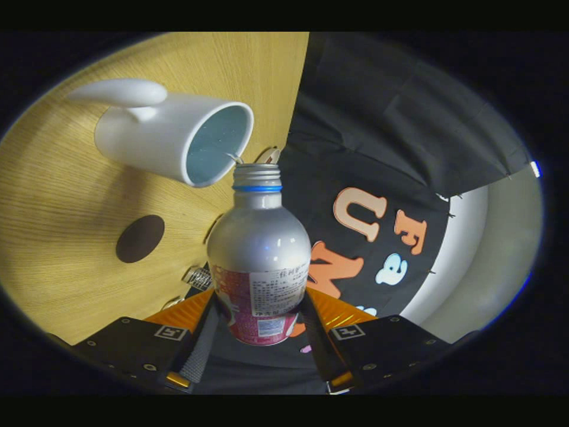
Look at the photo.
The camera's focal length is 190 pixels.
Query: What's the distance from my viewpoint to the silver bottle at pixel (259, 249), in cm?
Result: It's about 9.4 cm away.
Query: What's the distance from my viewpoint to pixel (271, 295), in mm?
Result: Estimated at 101 mm.
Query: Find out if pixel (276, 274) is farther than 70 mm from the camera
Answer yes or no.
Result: Yes
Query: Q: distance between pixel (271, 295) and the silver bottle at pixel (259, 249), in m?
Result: About 0.034 m, straight-line.
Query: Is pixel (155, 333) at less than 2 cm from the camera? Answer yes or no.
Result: No
